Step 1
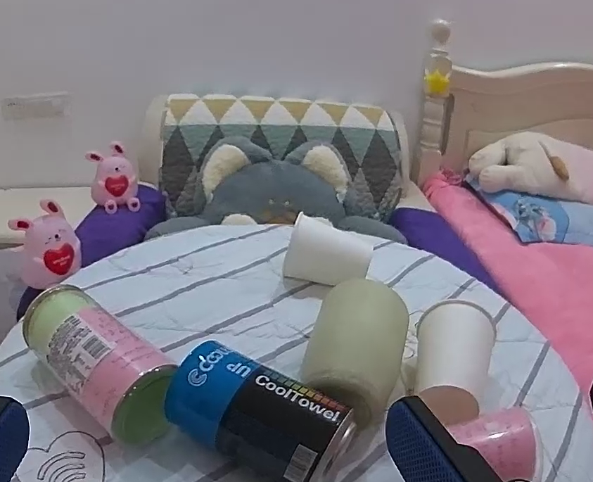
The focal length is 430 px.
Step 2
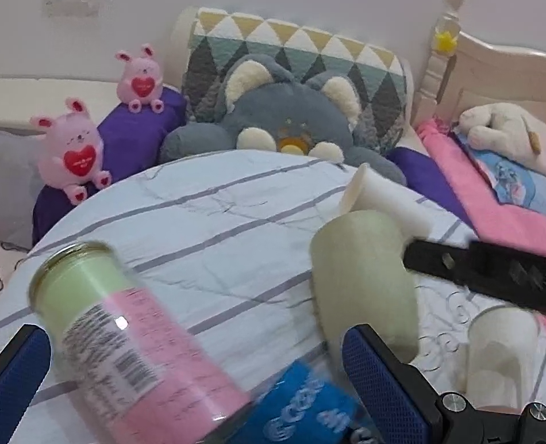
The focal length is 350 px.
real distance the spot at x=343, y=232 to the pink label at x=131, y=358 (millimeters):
170
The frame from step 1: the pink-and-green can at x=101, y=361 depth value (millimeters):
245
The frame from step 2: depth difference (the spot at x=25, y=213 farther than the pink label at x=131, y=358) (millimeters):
555
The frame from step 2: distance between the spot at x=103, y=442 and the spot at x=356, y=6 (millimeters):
1212
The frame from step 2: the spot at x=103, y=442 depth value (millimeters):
153
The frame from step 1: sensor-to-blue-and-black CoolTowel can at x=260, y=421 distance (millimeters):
233
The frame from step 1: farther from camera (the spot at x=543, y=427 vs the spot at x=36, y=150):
spot at x=36, y=150
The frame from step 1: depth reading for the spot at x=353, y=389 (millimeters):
268
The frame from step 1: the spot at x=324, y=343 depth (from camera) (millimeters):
301
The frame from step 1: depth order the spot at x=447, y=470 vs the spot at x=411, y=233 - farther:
spot at x=411, y=233
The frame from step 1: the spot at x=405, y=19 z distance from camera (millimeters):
1174
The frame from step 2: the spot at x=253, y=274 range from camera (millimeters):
285
